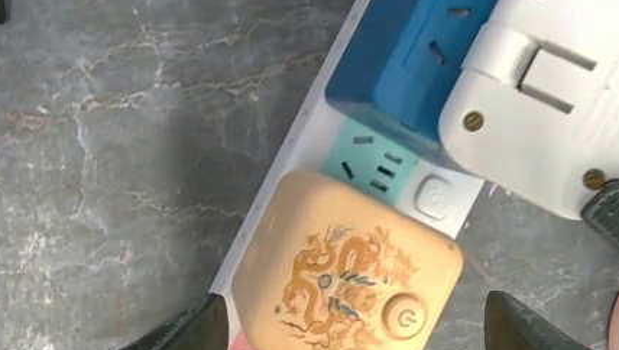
What's the 3D distance the white plug @ (577, 77) to the tan cube @ (346, 279)? Measure in m. 0.085 meters
Depth to the tan cube @ (346, 279), please. Measure in m. 0.184 meters
If you stretched a string from the spot at (103, 146) straight to the spot at (333, 265), how long would it be? Measure in m. 0.117 meters
Which is the more distant of the white plug @ (577, 77) and the spot at (103, 146)? the spot at (103, 146)
What's the camera's distance to the spot at (155, 165)? Measure in m. 0.257 meters
What's the camera depth reading for the spot at (200, 110)? Measure in m. 0.259 meters
Which one is more distant from the lens: the spot at (414, 156) or the spot at (363, 65)? the spot at (414, 156)
